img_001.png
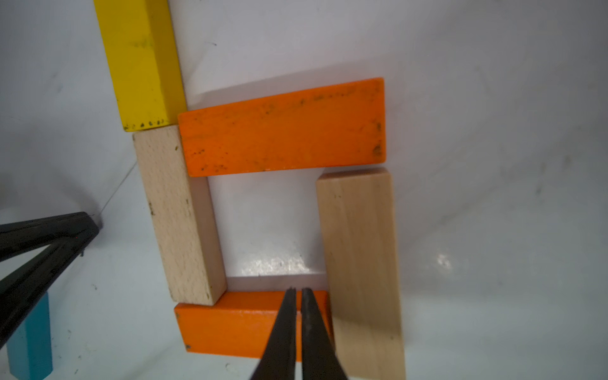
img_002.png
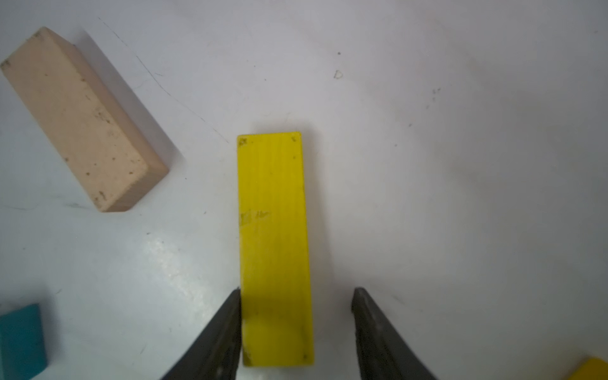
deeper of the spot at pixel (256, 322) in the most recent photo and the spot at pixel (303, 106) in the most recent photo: spot at pixel (303, 106) in the most recent photo
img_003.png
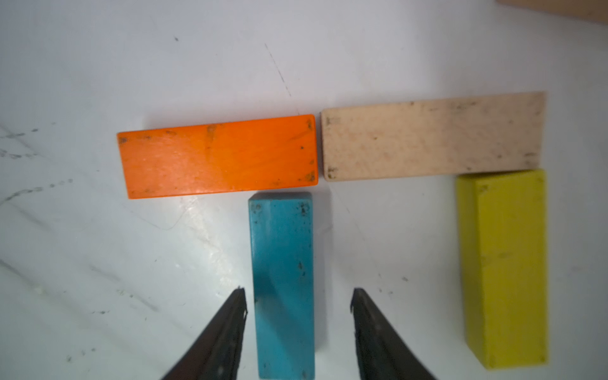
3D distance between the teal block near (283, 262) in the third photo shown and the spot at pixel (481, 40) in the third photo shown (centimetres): 12
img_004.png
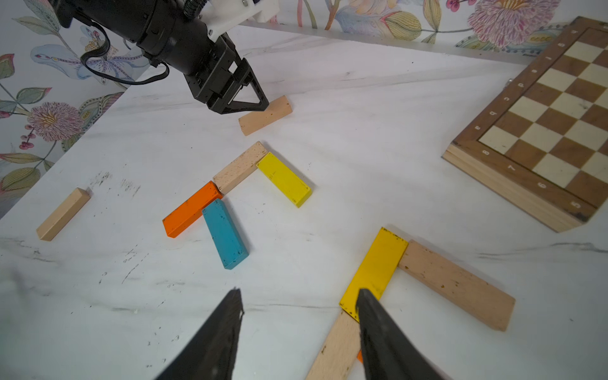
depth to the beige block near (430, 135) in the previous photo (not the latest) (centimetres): 8
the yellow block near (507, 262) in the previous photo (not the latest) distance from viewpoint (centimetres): 9
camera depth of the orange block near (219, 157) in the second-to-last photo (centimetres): 9
